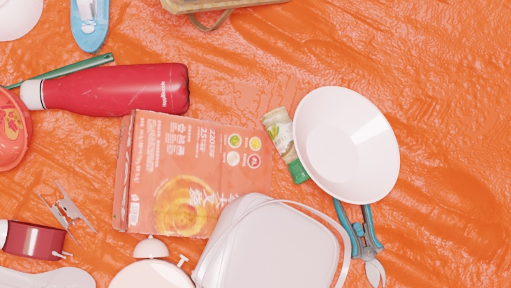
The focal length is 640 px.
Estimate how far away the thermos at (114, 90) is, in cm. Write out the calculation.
Edges: (19, 94), (188, 88)
True size across the line of sight ≈ 24.0 cm
Apparent size = √((188 − 19)² + (94 − 88)²) = 169 px
Depth = focal length × true size / apparent size = 640 × 24.0 / 169 = 90.9 cm
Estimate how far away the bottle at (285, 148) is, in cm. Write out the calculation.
Edges: (271, 110), (308, 180)
True size across the line of sight ≈ 11.2 cm
Apparent size = √((308 − 271)² + (180 − 110)²) = 79 px
Depth = focal length × true size / apparent size = 640 × 11.2 / 79 = 90.7 cm
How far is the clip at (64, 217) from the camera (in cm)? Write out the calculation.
Edges: (40, 194), (81, 246)
True size across the line of sight ≈ 9.5 cm
Apparent size = √((81 − 40)² + (246 − 194)²) = 66 px
Depth = focal length × true size / apparent size = 640 × 9.5 / 66 = 92.1 cm
